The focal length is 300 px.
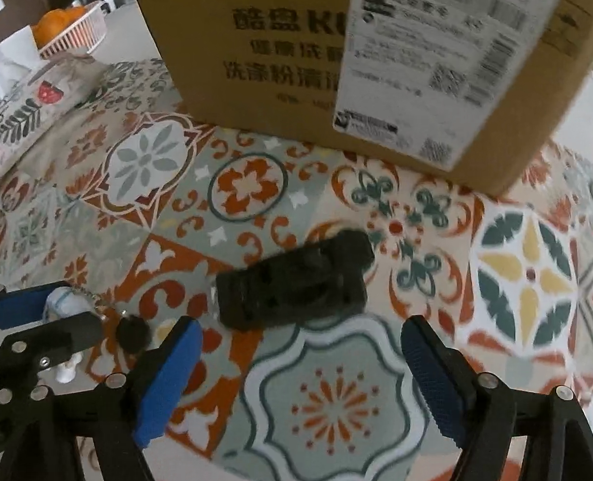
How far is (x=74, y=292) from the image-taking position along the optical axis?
119 millimetres

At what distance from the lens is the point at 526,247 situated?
0.475ft

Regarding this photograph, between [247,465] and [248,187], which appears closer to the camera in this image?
[247,465]

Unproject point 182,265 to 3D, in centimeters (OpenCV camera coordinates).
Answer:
(-6.5, 1.4, 16.1)

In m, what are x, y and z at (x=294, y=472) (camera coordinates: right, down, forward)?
(-0.002, 0.109, 0.109)

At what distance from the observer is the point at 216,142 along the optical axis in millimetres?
200

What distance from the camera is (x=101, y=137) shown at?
0.741 ft

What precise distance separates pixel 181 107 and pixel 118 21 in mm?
491

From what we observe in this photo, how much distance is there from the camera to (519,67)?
82 millimetres

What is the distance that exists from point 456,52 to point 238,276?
5.41 inches

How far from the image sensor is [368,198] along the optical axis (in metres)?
0.169

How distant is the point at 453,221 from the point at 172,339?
0.510 ft

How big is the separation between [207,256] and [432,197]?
0.136 m

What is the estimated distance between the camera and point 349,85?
13.4cm

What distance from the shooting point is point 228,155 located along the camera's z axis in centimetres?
19.4

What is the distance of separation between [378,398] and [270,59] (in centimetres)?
17.7

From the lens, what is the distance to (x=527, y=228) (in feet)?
0.493

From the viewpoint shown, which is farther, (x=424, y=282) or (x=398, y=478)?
(x=424, y=282)

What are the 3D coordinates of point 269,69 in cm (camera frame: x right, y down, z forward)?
(-1.5, -9.2, 14.2)

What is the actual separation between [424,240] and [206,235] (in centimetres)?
12.3
